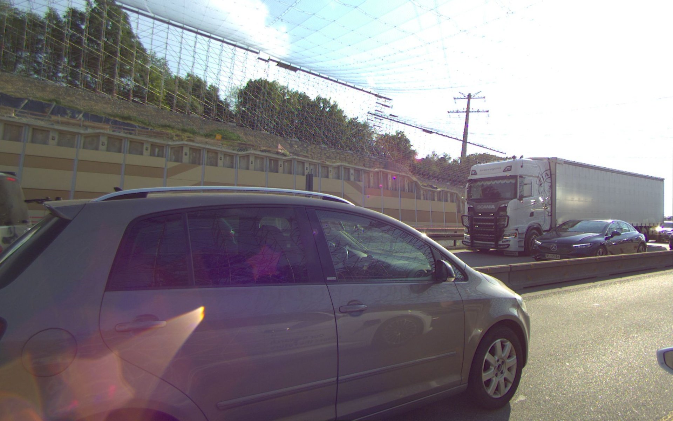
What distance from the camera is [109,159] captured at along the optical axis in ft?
146

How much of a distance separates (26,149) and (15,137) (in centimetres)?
218

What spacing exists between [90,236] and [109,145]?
176ft

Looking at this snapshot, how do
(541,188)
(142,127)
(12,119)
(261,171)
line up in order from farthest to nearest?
(261,171)
(142,127)
(12,119)
(541,188)

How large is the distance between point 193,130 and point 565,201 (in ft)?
206

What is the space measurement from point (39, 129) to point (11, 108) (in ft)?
13.3

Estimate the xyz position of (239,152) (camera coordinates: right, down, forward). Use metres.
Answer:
(-15.84, -9.26, 54.66)

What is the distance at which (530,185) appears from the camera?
13973 mm

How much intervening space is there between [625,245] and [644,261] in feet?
7.08

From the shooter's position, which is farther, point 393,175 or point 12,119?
point 393,175

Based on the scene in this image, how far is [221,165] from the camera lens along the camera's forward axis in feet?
172

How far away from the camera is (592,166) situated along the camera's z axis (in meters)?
16.8

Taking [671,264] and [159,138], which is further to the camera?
[159,138]

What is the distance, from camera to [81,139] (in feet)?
143

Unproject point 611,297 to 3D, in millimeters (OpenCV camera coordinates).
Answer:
(5064, 1511, 6419)

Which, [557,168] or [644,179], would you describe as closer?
[557,168]

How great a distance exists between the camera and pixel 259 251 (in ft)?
10.8

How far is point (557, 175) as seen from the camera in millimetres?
14923

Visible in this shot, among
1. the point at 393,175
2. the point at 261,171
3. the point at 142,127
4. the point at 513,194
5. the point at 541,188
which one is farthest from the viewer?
the point at 393,175

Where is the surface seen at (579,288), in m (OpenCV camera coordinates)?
(5.01, 1.51, 7.18)

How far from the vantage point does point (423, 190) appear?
3128 inches

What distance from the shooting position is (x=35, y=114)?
141ft

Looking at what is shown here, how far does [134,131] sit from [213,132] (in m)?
17.9
